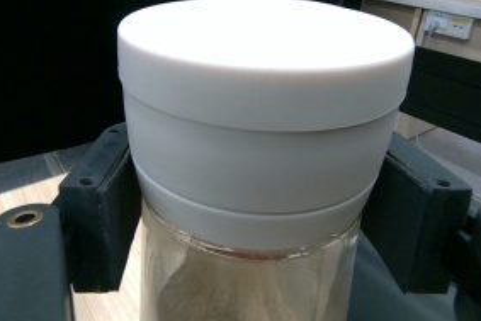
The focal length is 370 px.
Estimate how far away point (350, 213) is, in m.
0.072
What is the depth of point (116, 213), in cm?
7.6
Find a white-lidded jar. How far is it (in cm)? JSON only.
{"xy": [265, 78], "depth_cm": 5.1}
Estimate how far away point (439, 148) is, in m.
1.766
